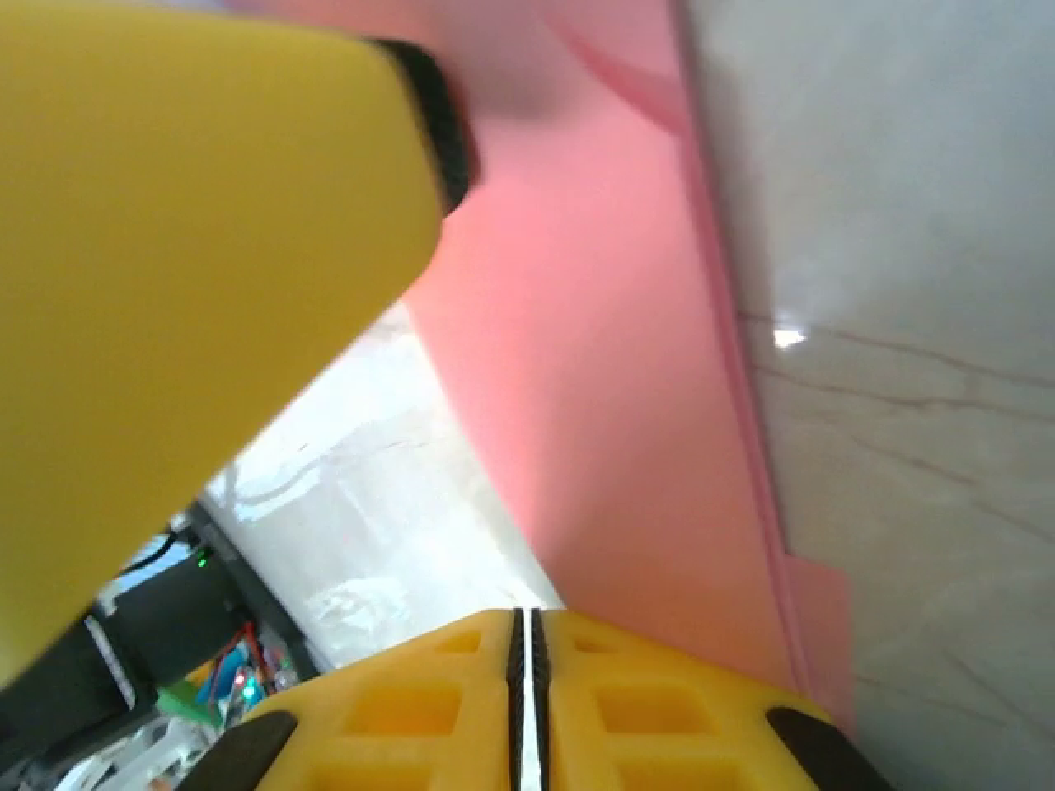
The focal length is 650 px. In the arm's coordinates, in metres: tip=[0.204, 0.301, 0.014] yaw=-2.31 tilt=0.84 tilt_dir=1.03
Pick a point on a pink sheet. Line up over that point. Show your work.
Pink sheet: at (572, 305)
Spot straight below the gripper: (562, 615)
Gap right in the picture ≈ 0.001 m
Gap up in the picture ≈ 0.052 m
Picture right, in the arm's axes = (cos(yaw), sin(yaw)) = (cos(-2.31), sin(-2.31)) = (-0.674, -0.739)
Picture up, in the arm's axes = (-sin(yaw), cos(yaw)) = (0.739, -0.674)
Move = gap right × picture right + gap up × picture up = 0.001 × (-0.674, -0.739) + 0.052 × (0.739, -0.674) = (0.038, -0.036) m
Target = tip + move = (0.204, 0.301) + (0.038, -0.036) = (0.242, 0.265) m
Length of the move = √(0.038² + (-0.036)²) = 0.052 m
Lined up before moving (within 0.02 m)? 0.052 ≥ 0.02, so no
